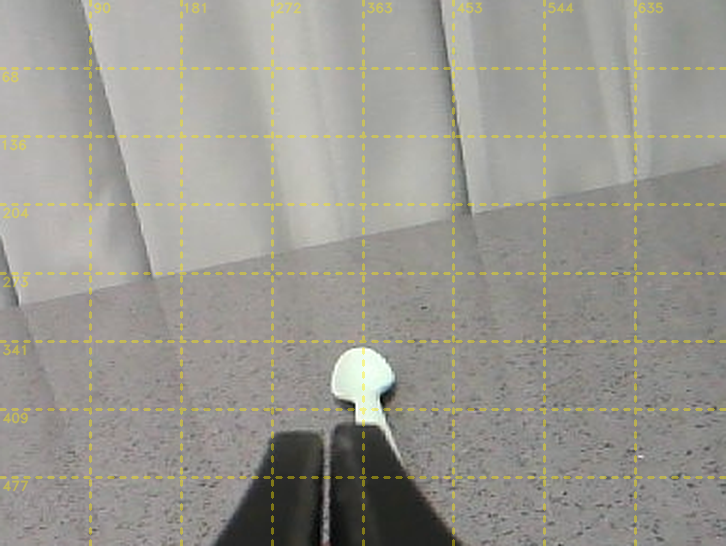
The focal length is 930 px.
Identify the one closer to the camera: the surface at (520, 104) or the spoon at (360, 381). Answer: the spoon at (360, 381)
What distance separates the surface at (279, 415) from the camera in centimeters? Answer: approx. 48.4 centimeters
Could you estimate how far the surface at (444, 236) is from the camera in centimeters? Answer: approx. 72.8 centimeters
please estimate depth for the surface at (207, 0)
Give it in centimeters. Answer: approx. 73.5 centimeters
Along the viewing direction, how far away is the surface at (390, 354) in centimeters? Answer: approx. 53.0 centimeters
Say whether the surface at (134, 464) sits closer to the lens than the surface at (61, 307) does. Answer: yes
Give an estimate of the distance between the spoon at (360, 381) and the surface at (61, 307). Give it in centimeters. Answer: approx. 38.0 centimeters
